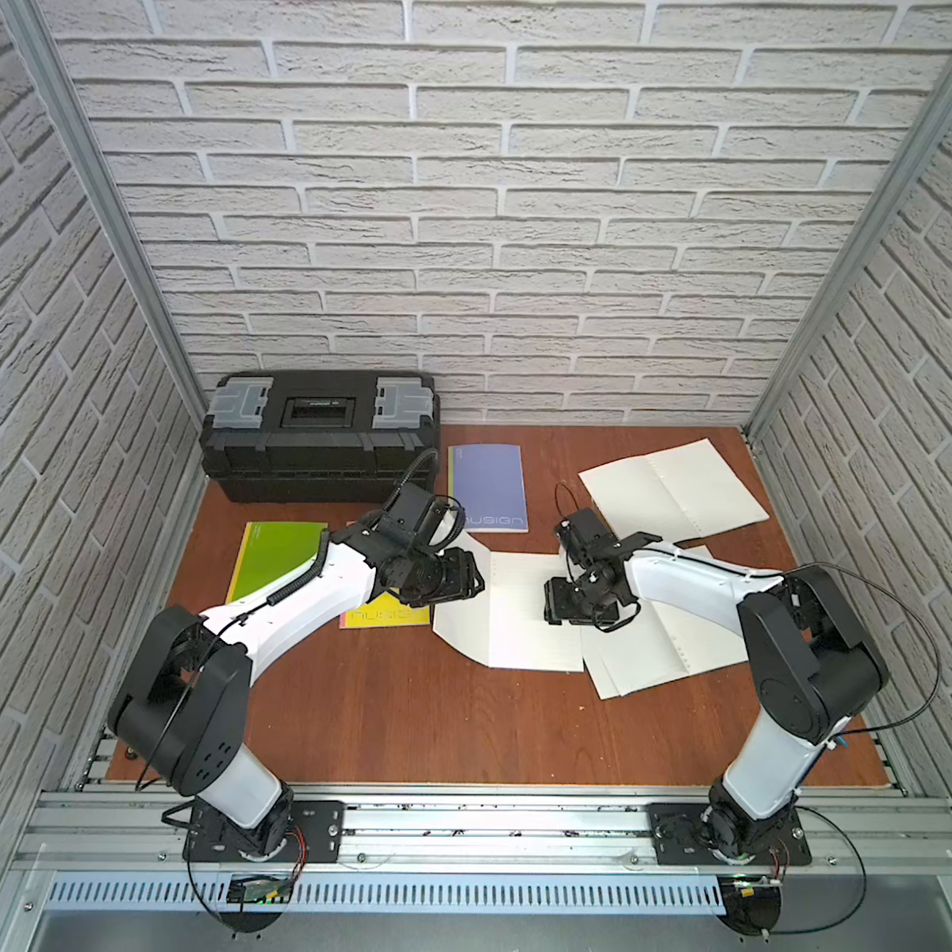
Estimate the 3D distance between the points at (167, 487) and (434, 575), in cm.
66.1
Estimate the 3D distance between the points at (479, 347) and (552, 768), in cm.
74.8
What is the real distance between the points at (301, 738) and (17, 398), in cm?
58.9
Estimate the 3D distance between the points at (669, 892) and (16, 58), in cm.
133.2
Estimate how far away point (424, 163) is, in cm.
85.9
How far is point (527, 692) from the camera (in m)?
0.878
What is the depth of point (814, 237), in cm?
95.1
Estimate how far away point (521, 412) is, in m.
1.247
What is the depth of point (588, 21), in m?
0.721
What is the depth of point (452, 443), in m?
1.197
